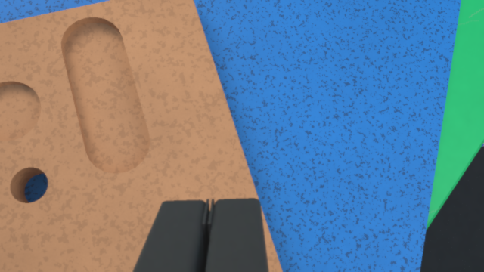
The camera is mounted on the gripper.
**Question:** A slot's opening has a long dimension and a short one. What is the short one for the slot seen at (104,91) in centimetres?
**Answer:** 3 cm.

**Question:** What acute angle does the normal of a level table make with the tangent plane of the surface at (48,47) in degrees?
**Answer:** 90 deg.

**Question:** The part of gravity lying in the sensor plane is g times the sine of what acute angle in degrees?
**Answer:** 16 deg.

